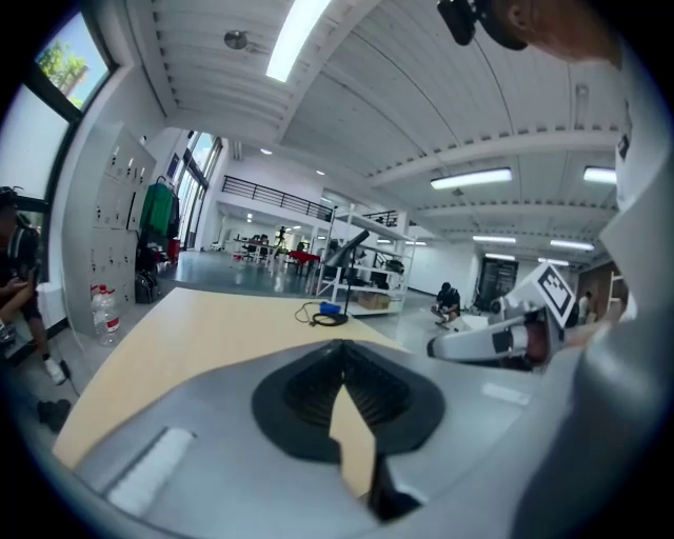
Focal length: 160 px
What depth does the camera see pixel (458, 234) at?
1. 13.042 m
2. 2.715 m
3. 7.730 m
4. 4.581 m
4

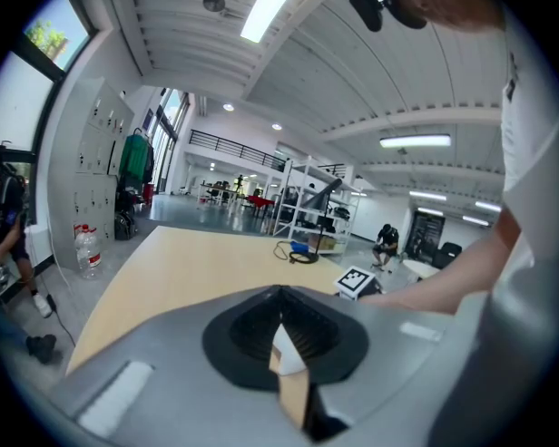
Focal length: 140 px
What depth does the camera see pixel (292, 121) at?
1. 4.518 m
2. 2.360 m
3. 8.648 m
2

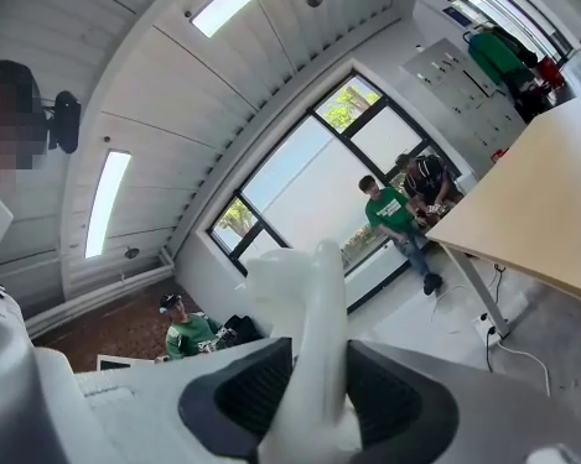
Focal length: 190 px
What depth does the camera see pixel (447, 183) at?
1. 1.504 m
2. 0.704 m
1

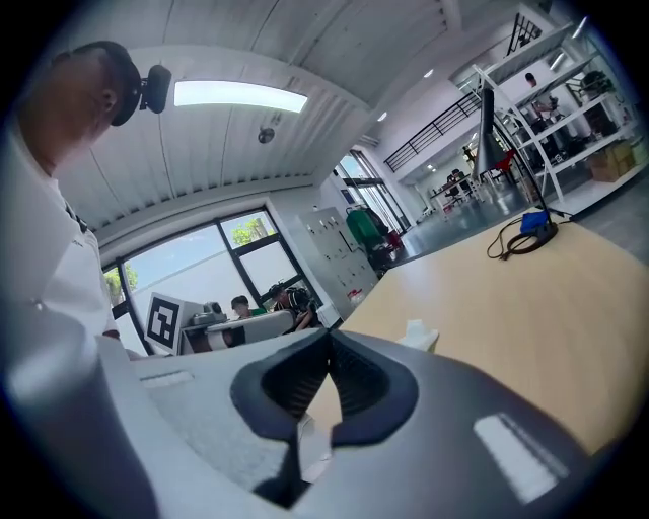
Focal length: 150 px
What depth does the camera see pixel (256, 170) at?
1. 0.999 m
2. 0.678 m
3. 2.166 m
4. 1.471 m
3

